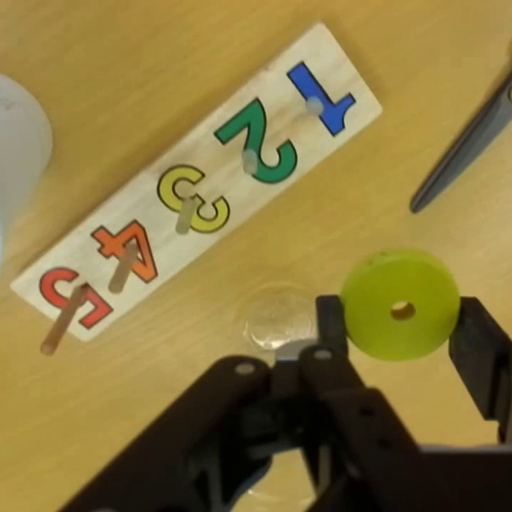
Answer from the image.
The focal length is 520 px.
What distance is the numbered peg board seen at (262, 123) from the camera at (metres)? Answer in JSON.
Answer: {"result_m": 0.258}
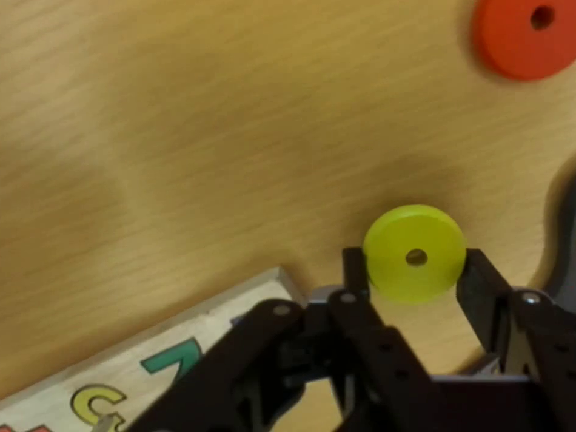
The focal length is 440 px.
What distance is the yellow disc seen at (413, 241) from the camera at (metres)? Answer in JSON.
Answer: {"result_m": 0.153}
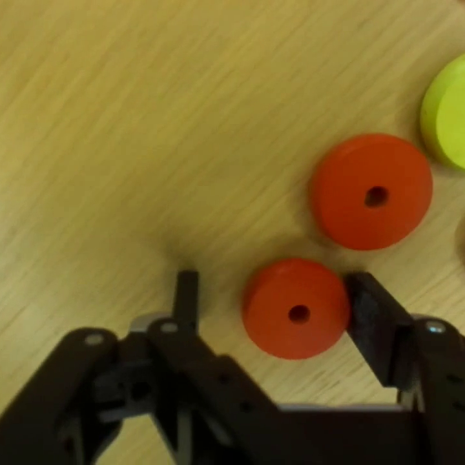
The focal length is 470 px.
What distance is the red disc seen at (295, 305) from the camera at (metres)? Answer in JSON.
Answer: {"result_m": 0.162}
